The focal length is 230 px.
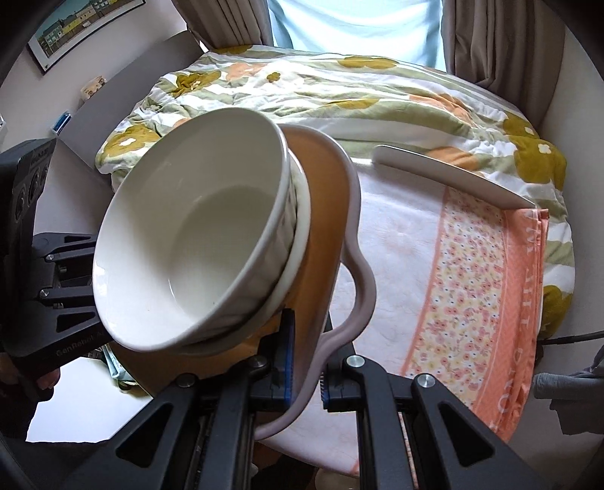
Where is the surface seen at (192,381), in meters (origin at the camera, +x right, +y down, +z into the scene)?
(-0.039, 0.044, 0.066)

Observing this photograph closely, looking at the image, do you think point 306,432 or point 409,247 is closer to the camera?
point 306,432

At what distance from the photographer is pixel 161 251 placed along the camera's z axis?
12.9 centimetres

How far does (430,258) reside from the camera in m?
0.244

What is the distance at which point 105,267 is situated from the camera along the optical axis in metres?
0.093

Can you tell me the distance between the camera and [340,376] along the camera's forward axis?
0.074 m

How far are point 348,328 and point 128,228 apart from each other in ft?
0.439

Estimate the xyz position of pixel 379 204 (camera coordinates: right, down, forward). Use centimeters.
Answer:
(9.8, -6.8, 28.3)

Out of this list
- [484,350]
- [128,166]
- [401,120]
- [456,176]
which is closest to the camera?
[484,350]

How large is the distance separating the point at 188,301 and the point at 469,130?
0.800 metres

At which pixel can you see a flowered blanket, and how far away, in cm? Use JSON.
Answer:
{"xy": [339, 94], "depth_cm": 67.5}

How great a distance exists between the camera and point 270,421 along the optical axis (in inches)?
2.78

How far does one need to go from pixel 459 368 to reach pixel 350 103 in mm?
658

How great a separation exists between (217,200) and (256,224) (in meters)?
0.037

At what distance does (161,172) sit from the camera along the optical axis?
0.118 metres

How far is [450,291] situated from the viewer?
224 millimetres

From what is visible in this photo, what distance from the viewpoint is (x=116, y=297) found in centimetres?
8.9

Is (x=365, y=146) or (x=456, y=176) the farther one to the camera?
(x=365, y=146)
